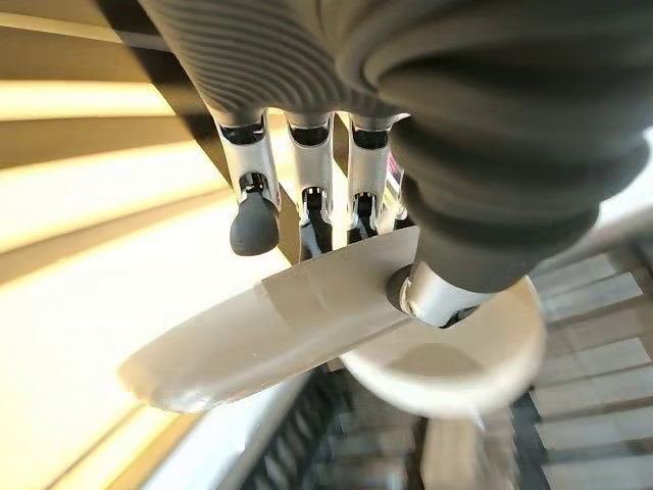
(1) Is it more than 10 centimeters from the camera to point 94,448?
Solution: Yes.
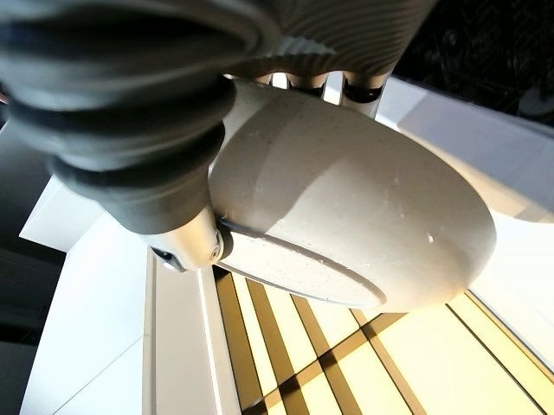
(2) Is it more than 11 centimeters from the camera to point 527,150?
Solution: Yes.
